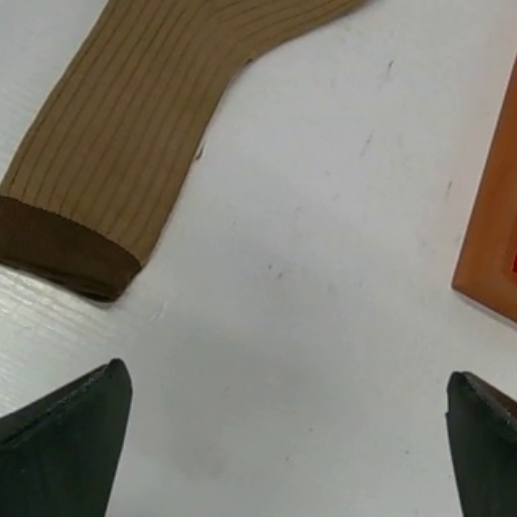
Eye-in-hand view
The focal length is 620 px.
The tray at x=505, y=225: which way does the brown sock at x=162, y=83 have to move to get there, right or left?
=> Right
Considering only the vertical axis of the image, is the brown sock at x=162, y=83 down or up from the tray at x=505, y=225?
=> Up
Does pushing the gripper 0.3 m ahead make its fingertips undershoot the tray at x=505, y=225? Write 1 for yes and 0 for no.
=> 0
